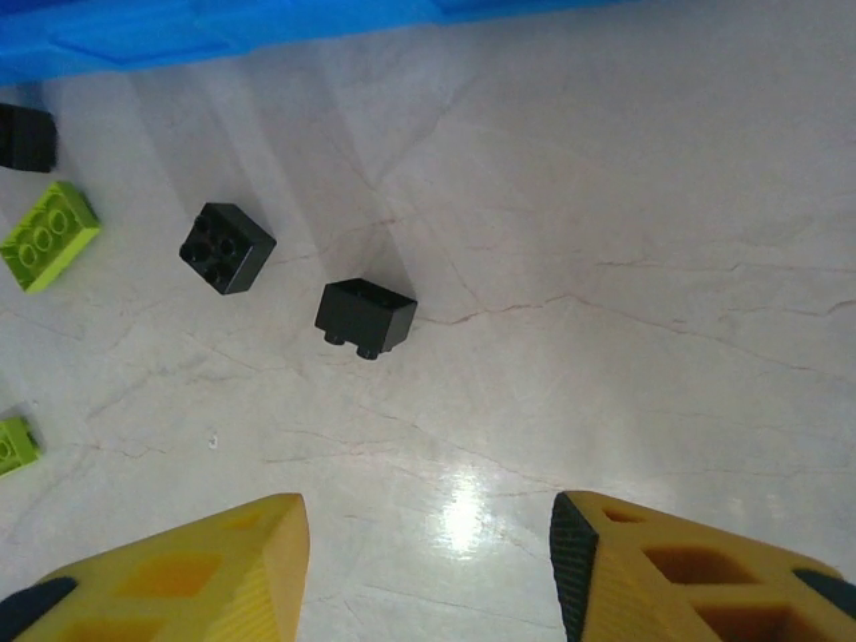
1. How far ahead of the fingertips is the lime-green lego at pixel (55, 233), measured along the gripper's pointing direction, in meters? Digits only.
0.210
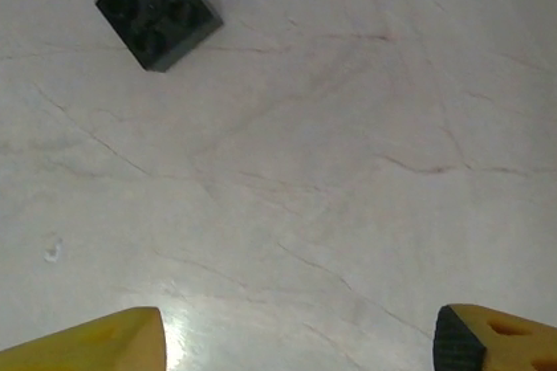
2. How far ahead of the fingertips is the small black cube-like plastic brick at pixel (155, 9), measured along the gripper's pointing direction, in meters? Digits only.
0.116
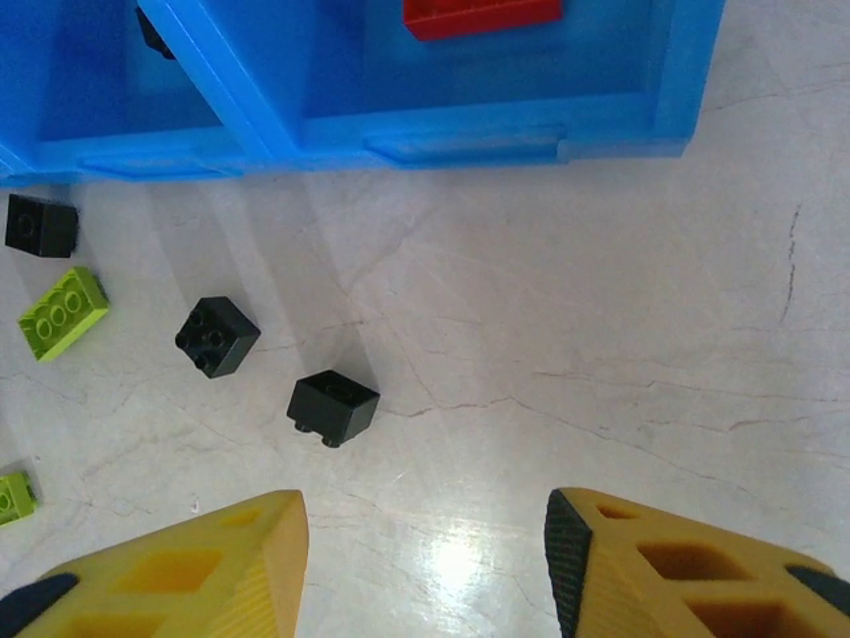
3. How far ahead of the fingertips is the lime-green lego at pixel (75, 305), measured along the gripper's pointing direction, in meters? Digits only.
0.224
